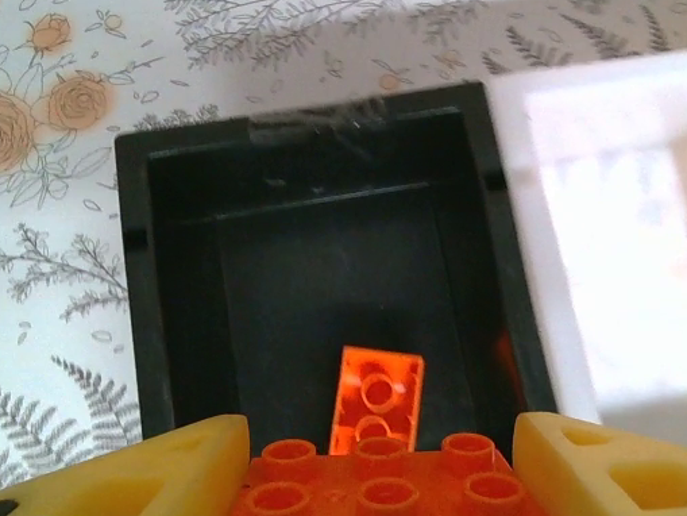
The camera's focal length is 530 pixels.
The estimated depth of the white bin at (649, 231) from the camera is 236 mm.
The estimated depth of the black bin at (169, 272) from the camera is 173 mm.
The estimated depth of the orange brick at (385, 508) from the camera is 72 mm.
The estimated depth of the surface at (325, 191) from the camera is 229 mm.
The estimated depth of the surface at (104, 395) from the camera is 234 mm.
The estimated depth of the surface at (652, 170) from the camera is 240 mm.
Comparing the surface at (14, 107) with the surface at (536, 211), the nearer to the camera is the surface at (536, 211).
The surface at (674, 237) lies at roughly 235 mm from the camera.
